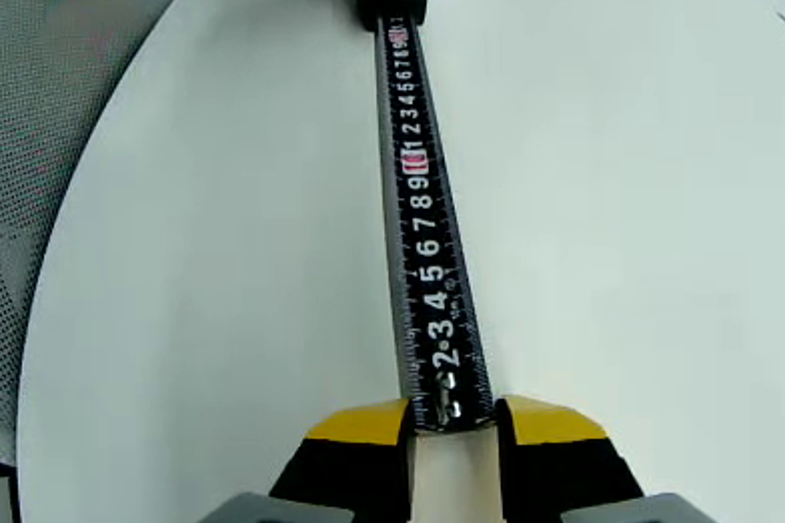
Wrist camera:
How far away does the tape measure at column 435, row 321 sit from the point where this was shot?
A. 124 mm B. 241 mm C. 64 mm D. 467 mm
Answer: A. 124 mm
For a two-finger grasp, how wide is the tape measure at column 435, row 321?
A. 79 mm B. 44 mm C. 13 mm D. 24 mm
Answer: D. 24 mm
